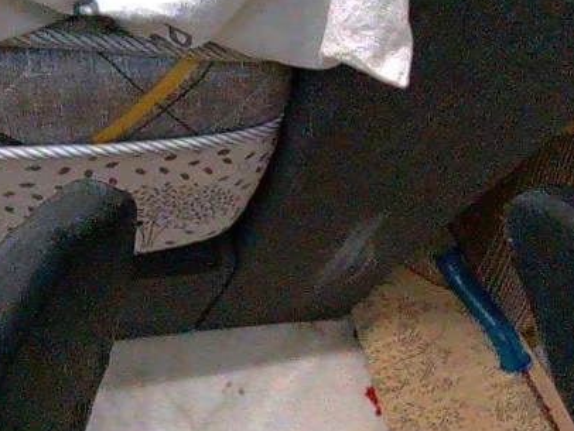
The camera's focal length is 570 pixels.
camera-to-surface at column 311, row 245 minus camera-to-surface at column 72, row 81 in cm?
Answer:
23.0
Not the pixel distance, the real one: how far is the surface at column 304, row 409 from the surface at column 266, row 137 in cm?
Answer:
43.7
What's the depth of the surface at column 94, row 284 in this frame in cm?
Answer:
8.2
Which of these is closer to the viewer: the surface at column 381, row 149 or the surface at column 173, row 406?
Answer:
surface at column 381, row 149
The surface at column 266, row 137: less than 100 cm from camera?
Answer:
Yes.
